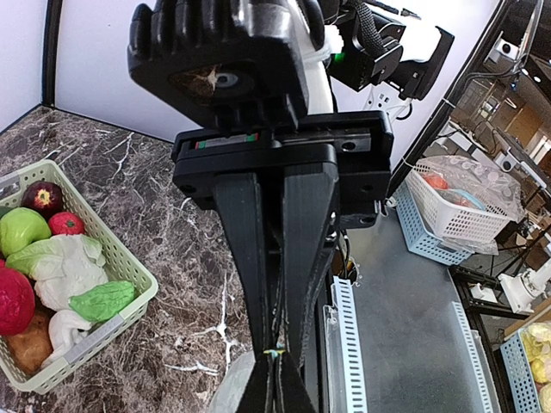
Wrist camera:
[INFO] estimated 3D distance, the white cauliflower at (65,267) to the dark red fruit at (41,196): 5 inches
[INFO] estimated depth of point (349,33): 7 inches
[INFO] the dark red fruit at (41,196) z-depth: 13 inches
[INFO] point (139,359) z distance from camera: 13 inches
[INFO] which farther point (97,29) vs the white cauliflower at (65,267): Point (97,29)
